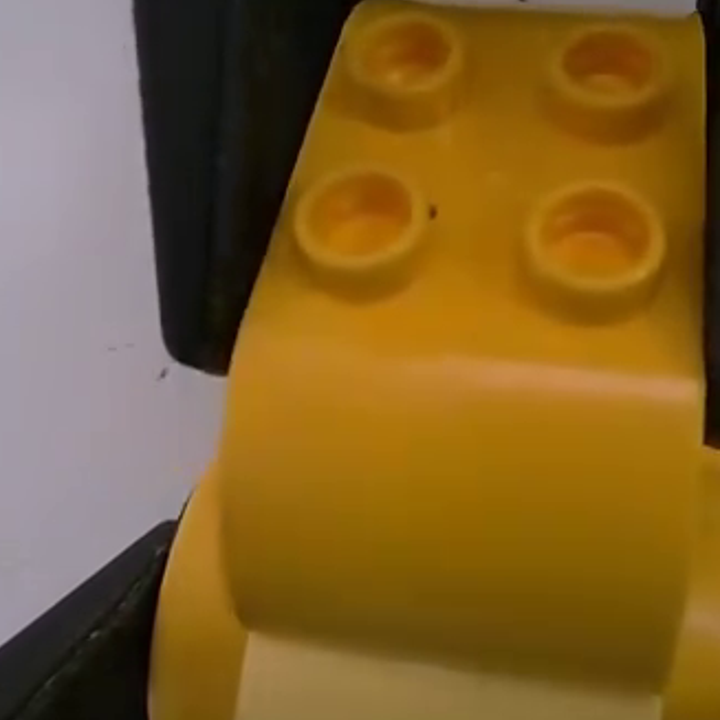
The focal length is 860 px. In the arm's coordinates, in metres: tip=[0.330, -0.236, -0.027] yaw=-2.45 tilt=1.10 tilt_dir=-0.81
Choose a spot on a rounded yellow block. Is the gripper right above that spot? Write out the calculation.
Rounded yellow block: pixel (465, 485)
Where the gripper would land: (465, 575)
Offset right in the image ≈ 0.004 m
Offset up in the image ≈ -0.006 m, after correcting for the viewing angle (in raw pixels, the point is above the landing spot)
Image right, in the arm's axes = (cos(yaw), sin(yaw)) = (cos(-2.45), sin(-2.45)) = (-0.770, -0.638)
Image up, in the arm's axes = (-sin(yaw), cos(yaw)) = (0.638, -0.770)
Move = offset right × image right + offset up × image up = 0.004 × (-0.770, -0.638) + (-0.006) × (0.638, -0.770) = (-0.007, 0.002) m
Goal = tip + move = (0.330, -0.236) + (-0.007, 0.002) = (0.323, -0.234) m
Length of the move = √((-0.007)² + 0.002²) = 0.007 m
Lined up (within 0.02 m)? 0.007 < 0.02, so yes
